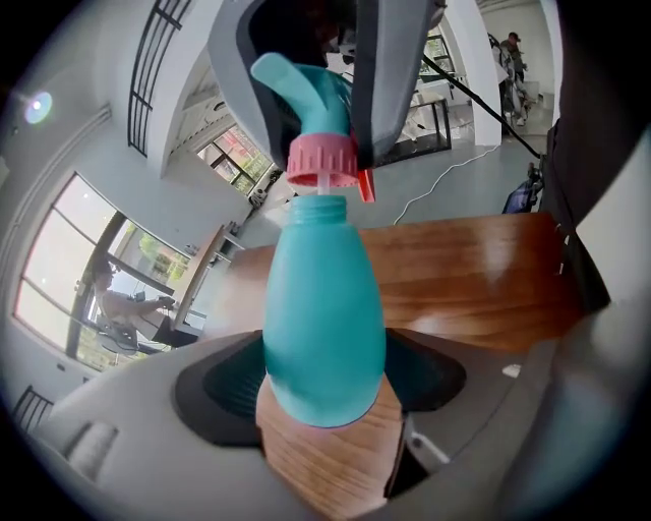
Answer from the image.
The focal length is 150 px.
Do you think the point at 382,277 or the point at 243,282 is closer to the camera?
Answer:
the point at 382,277
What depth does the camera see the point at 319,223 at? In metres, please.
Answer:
0.061 m
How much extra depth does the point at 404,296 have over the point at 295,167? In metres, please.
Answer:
0.162 m
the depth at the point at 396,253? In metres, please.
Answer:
0.253 m
